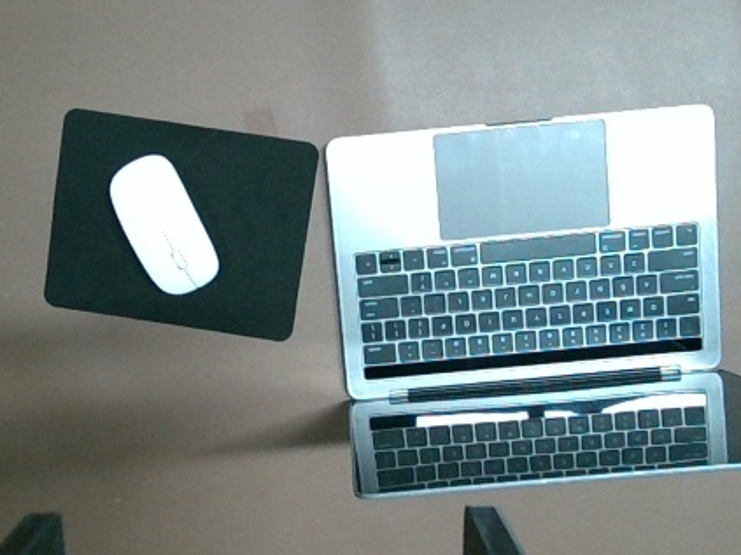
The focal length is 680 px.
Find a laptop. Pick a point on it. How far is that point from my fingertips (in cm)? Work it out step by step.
Where the fingertips would meet: at (267, 524), depth ≈ 16.4 cm
Laptop: at (528, 265), depth ≈ 53.7 cm
Forward = object depth − fingertip depth = 53.7 − 16.4 = 37.3 cm
Right of the fingertips ≈ 18.3 cm
Down from the fingertips ≈ -6.5 cm
Distance = √(forward² + right² + down²) = √(37.3² + 18.3² + (-6.5)²) = 42.1 cm
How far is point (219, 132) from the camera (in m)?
0.536
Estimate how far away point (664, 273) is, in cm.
53.6
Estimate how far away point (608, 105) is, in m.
0.529
